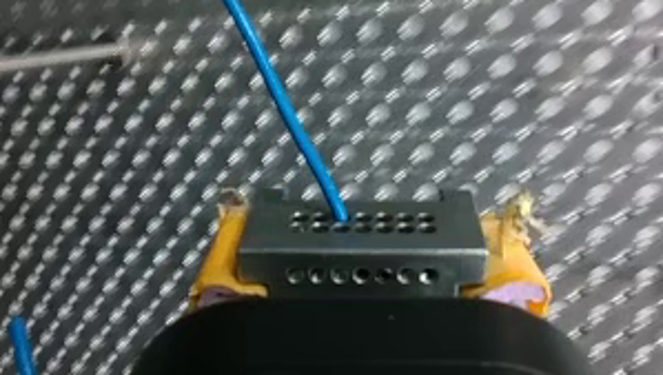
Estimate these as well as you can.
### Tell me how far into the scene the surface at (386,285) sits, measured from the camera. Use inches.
The depth is 4.5 inches.

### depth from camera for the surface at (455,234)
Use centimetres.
That's 11.7 centimetres.

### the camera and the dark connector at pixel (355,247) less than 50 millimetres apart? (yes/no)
no

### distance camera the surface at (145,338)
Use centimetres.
I'd say 41.6 centimetres.

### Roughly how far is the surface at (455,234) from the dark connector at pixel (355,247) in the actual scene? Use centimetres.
Just about 1.8 centimetres.

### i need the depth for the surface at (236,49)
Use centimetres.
Around 33.9 centimetres.

